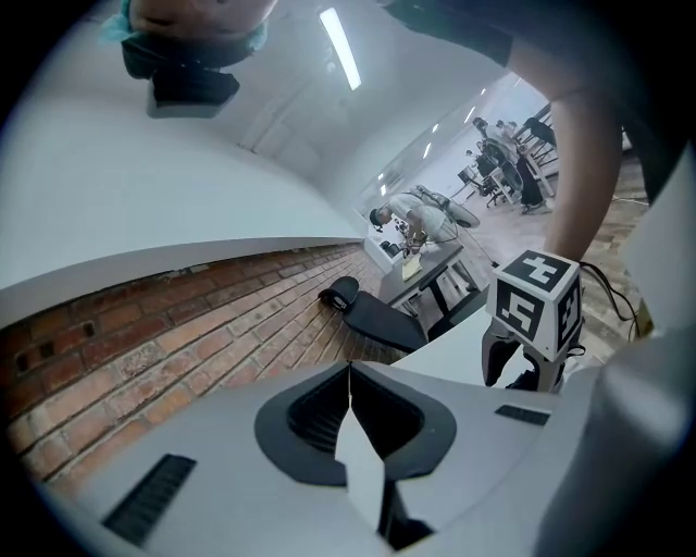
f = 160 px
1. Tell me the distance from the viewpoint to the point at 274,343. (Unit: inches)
It's roughly 19.4 inches from the lens.
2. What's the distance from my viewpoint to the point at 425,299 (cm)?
Looks like 243.0 centimeters.
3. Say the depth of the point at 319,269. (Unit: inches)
The depth is 42.6 inches.
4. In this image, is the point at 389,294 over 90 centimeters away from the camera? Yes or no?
Yes
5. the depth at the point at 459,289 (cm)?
Close to 192.0 centimeters.
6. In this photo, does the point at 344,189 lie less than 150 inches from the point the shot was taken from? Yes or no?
Yes
